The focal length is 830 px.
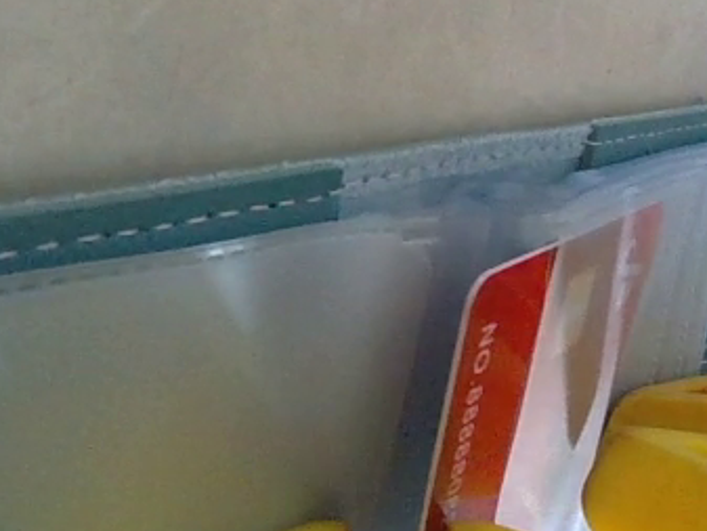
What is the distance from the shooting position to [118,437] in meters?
0.07

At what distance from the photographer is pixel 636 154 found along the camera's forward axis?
116 millimetres

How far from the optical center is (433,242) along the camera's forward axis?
86 millimetres

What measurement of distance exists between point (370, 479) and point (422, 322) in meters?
0.02

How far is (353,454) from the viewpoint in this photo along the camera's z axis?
3.59 inches

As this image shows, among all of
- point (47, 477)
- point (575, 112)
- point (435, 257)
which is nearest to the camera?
point (47, 477)

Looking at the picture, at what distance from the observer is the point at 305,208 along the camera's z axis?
7.7 centimetres

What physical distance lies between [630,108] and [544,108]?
2.2 cm

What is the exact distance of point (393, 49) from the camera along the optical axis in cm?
8.2

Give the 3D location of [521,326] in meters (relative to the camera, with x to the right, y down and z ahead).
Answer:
(0.019, 0.007, 0.094)

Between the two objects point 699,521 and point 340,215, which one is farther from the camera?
point 699,521

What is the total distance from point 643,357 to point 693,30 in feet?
0.17

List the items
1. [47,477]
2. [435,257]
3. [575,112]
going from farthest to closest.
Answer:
[575,112] > [435,257] > [47,477]

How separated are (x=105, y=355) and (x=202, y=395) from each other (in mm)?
11

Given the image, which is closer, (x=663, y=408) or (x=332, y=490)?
(x=332, y=490)

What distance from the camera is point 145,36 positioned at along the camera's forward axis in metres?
0.06

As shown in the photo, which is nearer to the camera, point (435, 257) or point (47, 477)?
point (47, 477)

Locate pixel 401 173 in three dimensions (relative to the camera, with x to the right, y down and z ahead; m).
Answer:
(0.005, -0.010, 0.085)

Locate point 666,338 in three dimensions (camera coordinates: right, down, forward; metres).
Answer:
(0.050, 0.012, 0.129)

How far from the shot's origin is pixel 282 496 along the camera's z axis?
86 mm

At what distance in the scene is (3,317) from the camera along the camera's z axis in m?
0.06
